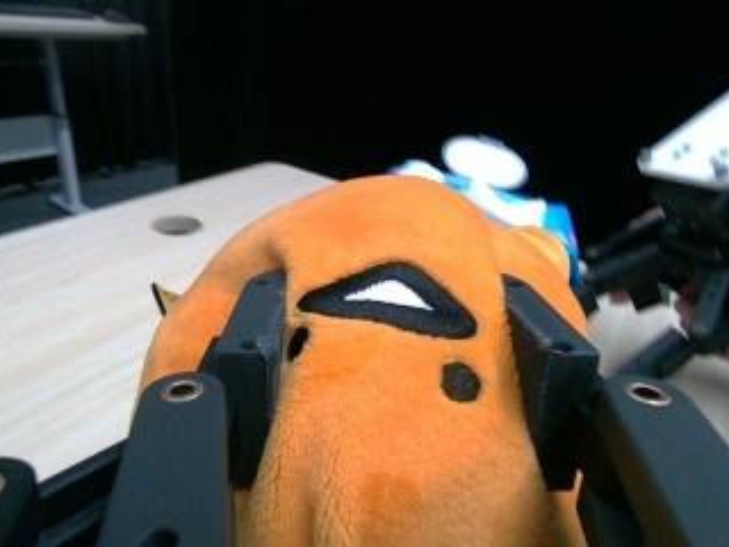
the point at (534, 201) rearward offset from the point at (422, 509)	37.2 cm
